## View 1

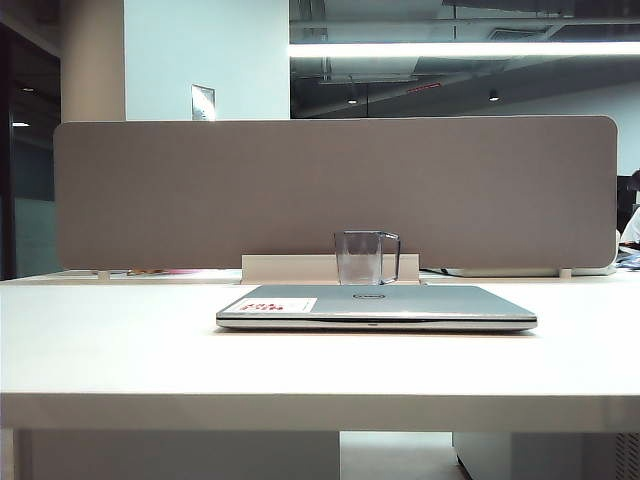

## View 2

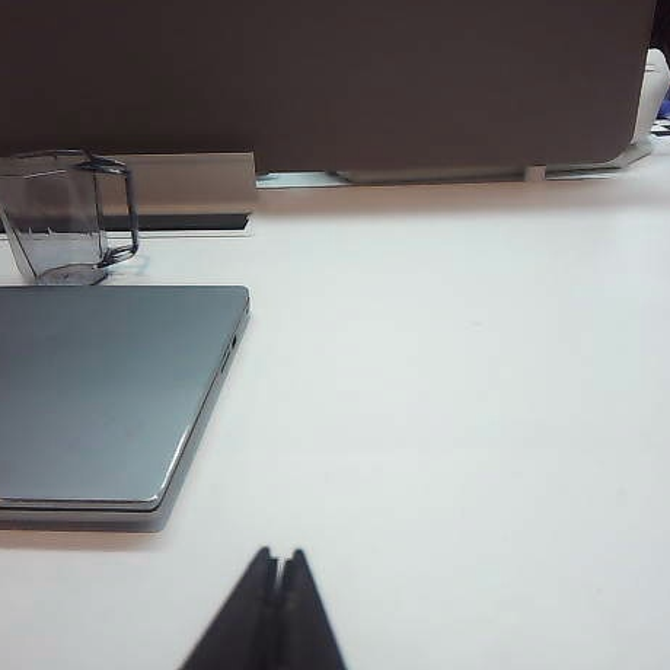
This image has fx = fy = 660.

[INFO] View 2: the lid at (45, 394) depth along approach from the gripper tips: 23.9 cm
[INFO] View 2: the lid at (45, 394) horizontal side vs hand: Left
